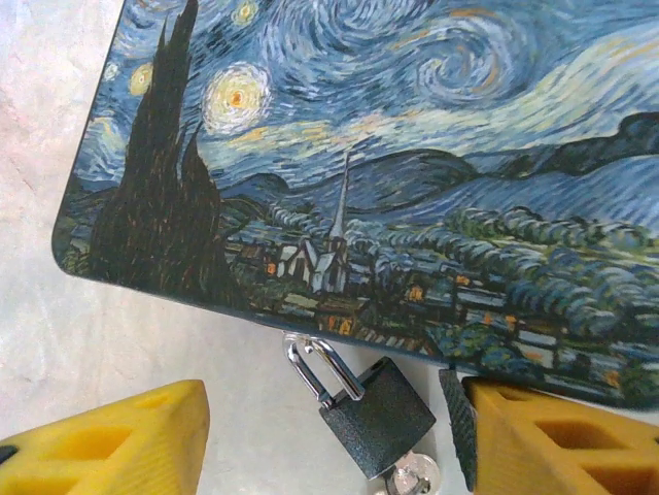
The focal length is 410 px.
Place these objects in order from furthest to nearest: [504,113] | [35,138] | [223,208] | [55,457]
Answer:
[35,138], [223,208], [504,113], [55,457]

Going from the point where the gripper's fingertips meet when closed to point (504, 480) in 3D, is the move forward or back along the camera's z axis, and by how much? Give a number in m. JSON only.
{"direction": "back", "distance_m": 0.024}

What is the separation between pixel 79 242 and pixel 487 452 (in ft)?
0.410

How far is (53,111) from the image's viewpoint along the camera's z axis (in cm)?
26.8

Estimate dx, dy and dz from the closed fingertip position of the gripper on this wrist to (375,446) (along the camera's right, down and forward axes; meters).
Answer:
(0.015, 0.029, 0.039)

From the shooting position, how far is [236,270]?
0.104 meters

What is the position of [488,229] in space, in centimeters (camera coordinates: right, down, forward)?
(3.4, -0.4, 8.5)

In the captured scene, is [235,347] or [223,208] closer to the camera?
[223,208]

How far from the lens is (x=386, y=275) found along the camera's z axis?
0.091 m

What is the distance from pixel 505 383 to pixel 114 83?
147 millimetres

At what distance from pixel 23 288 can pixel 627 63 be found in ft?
0.973

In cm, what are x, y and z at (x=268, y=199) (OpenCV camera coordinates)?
(-1.5, -1.3, 10.5)

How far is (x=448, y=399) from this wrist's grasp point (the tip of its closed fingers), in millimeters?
27

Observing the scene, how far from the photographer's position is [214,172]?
113mm

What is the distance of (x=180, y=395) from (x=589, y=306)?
81 mm

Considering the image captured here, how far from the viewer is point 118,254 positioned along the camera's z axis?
0.119 m

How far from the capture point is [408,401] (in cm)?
13.6

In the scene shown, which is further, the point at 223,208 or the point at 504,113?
the point at 223,208

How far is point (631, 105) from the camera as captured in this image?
79mm

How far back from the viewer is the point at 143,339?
203mm

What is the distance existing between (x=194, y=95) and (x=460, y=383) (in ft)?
0.354

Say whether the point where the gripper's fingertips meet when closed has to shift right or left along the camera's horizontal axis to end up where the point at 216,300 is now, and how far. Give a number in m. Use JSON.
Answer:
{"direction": "left", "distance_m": 0.029}

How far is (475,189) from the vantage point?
87mm

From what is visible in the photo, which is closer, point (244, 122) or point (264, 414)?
point (244, 122)

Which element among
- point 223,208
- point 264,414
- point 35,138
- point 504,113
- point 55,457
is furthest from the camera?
point 35,138

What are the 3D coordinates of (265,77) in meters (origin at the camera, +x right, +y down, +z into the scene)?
(-0.017, -0.048, 0.114)

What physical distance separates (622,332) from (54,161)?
11.83 inches
